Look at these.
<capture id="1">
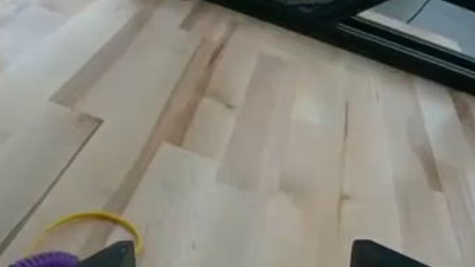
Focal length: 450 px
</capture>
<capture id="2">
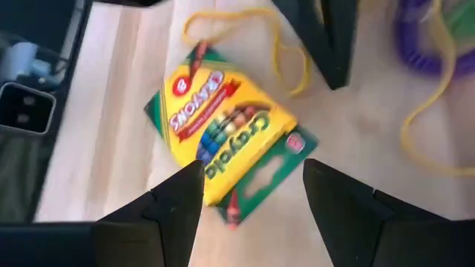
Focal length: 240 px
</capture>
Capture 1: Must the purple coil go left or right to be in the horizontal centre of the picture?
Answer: Right
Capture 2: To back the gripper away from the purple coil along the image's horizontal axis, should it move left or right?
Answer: Left
